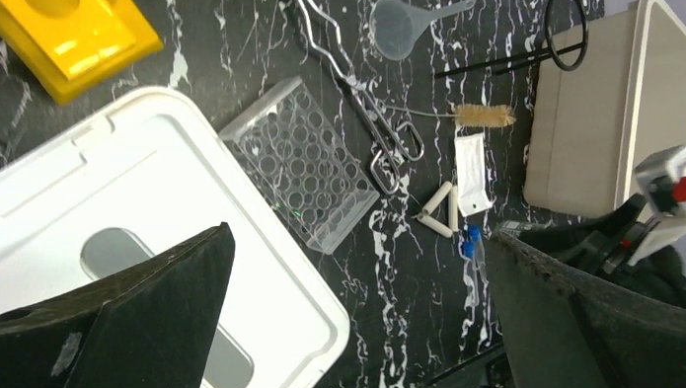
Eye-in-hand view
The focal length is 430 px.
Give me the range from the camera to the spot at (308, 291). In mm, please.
379 millimeters
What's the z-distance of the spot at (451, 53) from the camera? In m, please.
0.490 meters
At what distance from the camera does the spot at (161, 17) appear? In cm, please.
31.0 centimeters
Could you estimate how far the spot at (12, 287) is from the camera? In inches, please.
10.3 inches
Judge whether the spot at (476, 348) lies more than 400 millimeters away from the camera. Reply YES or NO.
YES
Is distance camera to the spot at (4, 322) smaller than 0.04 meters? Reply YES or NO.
NO
